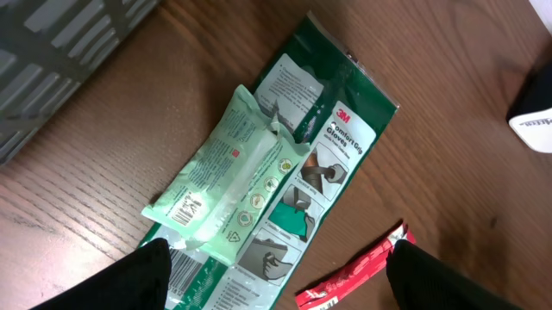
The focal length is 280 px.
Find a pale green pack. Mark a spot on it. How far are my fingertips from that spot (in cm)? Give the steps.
Where the fingertips would meet: pixel (275, 254), depth ≈ 9.5 cm
Pale green pack: pixel (211, 202), depth ≈ 21.8 cm
Ahead = object depth − fingertip depth = 21.8 − 9.5 = 12.3 cm
Right of the fingertips ≈ -5.1 cm
Down from the fingertips ≈ 0.3 cm
Total distance = √(ahead² + right² + down²) = √(12.3² + (-5.1)² + 0.3²) = 13.3 cm
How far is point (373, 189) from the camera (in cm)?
30.8
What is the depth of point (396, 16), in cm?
30.6
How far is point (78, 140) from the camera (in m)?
0.21
